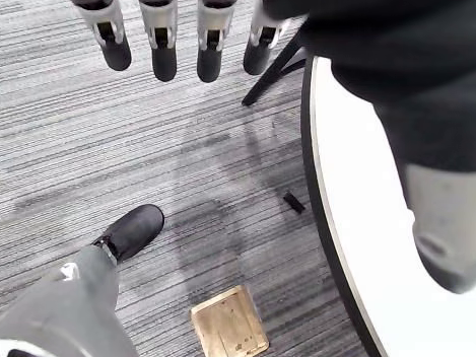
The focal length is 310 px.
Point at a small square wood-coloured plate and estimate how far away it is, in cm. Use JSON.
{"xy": [229, 330], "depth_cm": 52.3}
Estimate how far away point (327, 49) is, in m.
0.060
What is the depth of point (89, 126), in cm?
59.0
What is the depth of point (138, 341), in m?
0.503
